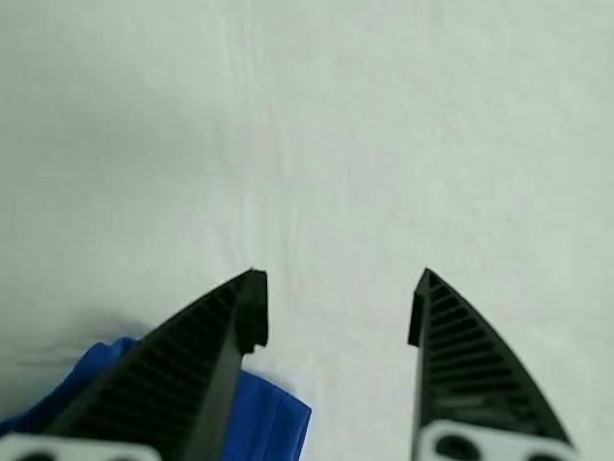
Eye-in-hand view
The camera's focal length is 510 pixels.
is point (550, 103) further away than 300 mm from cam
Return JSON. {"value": false}
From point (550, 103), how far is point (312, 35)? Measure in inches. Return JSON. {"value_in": 3.6}
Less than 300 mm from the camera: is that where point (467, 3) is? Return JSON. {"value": true}
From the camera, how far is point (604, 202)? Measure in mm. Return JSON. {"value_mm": 195}
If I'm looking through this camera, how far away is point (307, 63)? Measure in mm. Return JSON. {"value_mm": 192}
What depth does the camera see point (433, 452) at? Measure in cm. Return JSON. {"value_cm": 7.5}
